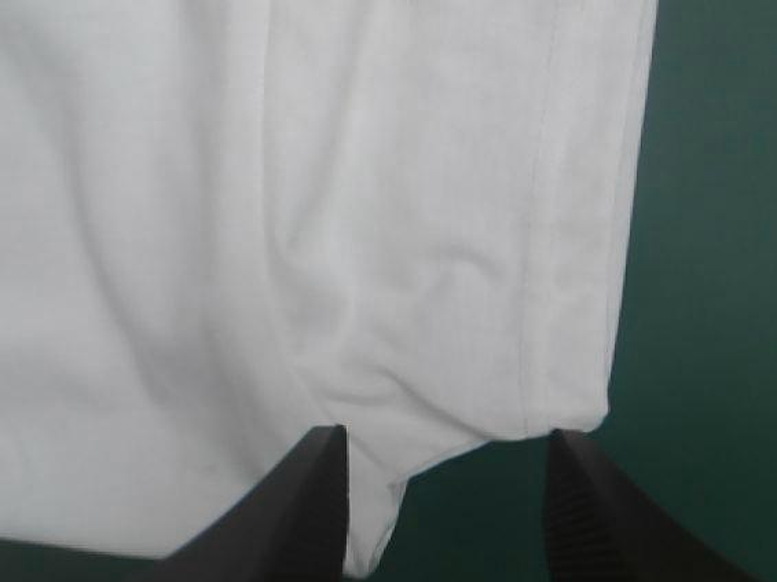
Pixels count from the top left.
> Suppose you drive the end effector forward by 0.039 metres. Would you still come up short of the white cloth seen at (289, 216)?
Yes
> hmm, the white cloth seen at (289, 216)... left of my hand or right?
Left
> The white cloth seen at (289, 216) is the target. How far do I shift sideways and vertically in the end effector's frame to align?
0.043 metres to the left and 0.028 metres up
